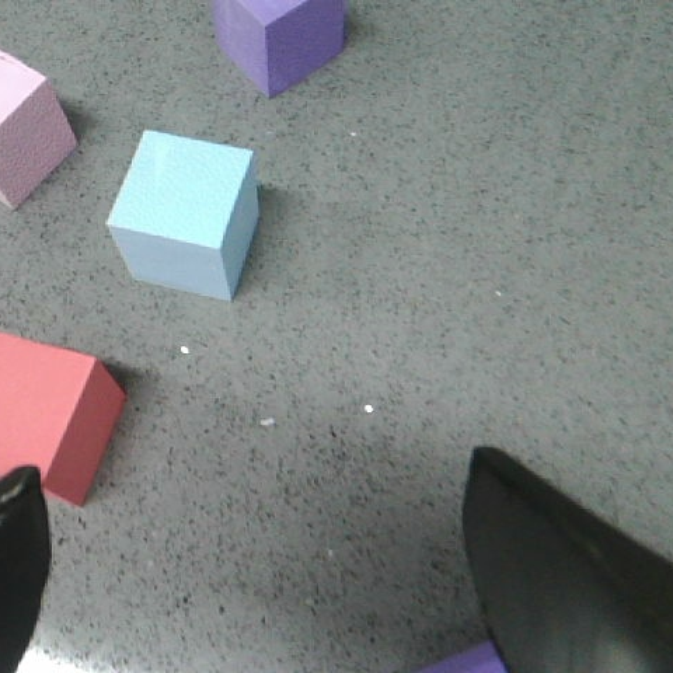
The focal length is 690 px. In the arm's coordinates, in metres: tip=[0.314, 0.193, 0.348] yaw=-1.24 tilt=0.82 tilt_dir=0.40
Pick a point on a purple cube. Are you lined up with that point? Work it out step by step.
Purple cube: at (276, 41)
Spot straight below the gripper: (309, 607)
Gap right in the picture ≈ 0.000 m
Gap up in the picture ≈ 0.301 m
Picture right, in the arm's axes = (cos(yaw), sin(yaw)) = (cos(-1.24), sin(-1.24)) = (0.325, -0.946)
Picture up, in the arm's axes = (-sin(yaw), cos(yaw)) = (0.946, 0.325)
Move = gap right × picture right + gap up × picture up = 0.000 × (0.325, -0.946) + 0.301 × (0.946, 0.325) = (0.285, 0.098) m
New position = tip + move = (0.314, 0.193) + (0.285, 0.098) = (0.599, 0.291) m
Length of the move = √(0.285² + 0.098²) = 0.301 m
Lined up (within 0.02 m)? 0.301 ≥ 0.02, so no
